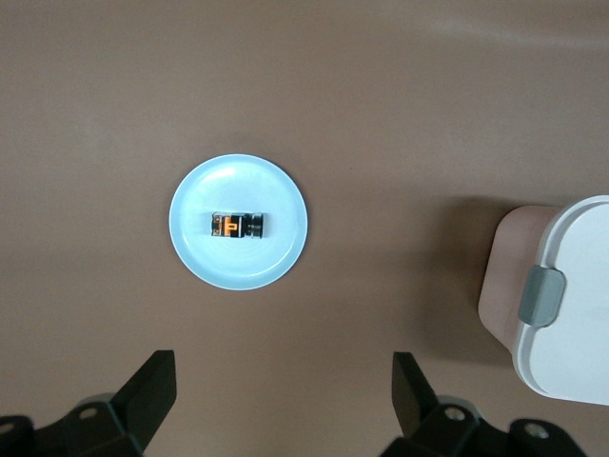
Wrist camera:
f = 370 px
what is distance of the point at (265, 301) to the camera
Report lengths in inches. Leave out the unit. 21.2
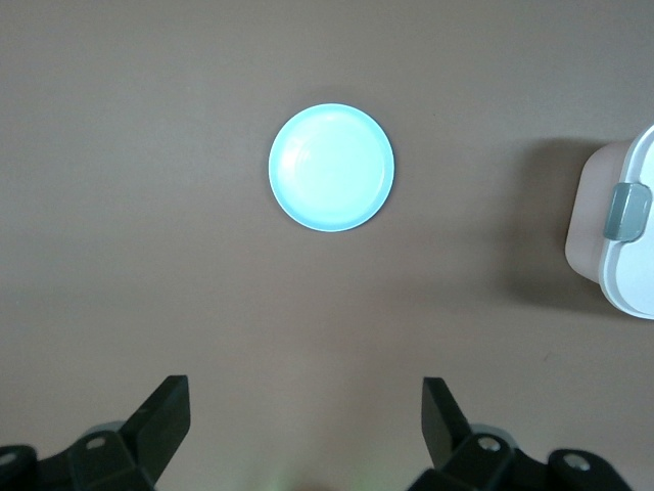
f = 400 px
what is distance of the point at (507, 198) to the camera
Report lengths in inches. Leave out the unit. 23.5
